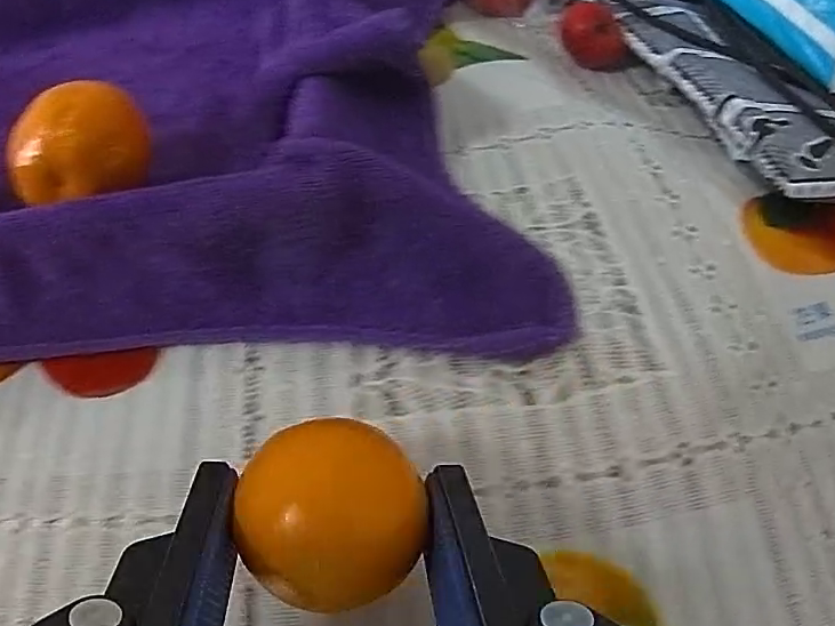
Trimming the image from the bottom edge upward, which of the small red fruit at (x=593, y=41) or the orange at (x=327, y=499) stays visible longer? the small red fruit
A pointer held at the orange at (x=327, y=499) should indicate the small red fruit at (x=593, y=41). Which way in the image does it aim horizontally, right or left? right
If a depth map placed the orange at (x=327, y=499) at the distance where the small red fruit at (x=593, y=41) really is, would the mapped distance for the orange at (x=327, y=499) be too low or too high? too high
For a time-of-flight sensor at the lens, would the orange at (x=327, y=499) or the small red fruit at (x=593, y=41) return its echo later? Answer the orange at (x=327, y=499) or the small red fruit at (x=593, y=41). the small red fruit
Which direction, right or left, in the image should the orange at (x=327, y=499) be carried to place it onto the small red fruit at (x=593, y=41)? right
